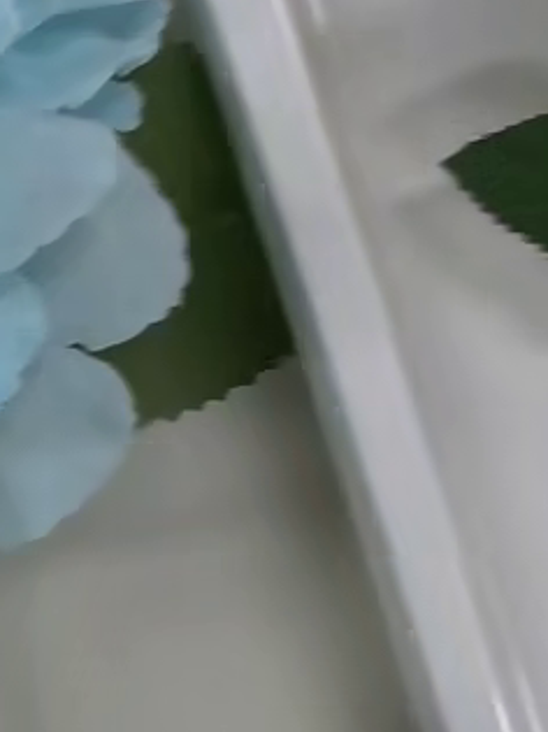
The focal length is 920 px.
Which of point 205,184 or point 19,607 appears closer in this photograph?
point 205,184

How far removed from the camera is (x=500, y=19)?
18.4cm

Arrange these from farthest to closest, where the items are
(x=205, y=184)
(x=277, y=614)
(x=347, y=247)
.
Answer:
(x=277, y=614), (x=205, y=184), (x=347, y=247)

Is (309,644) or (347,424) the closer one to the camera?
(347,424)

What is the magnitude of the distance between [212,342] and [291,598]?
2.50 inches

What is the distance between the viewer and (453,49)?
18.6 centimetres

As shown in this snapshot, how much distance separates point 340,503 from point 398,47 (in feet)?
0.321

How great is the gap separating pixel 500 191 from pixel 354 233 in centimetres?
2.9

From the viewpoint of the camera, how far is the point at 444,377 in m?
0.194

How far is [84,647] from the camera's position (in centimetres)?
21.6

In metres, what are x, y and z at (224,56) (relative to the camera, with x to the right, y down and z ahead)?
(-0.009, -0.053, 0.158)

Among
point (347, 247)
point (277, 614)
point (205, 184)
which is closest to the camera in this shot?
point (347, 247)

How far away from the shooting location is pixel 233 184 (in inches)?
7.44

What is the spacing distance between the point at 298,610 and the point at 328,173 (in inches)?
4.14

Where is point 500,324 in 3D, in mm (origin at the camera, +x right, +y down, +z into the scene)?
(46, -8, 192)

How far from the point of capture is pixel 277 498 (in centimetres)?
21.0

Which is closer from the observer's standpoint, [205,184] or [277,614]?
[205,184]

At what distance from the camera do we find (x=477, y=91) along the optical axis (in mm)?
186

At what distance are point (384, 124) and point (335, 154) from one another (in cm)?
3.3

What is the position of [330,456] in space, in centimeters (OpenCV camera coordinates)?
(1.3, 2.1, 20.8)

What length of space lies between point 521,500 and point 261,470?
57mm

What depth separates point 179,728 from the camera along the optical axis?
218mm

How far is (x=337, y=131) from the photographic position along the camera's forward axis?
18.9cm
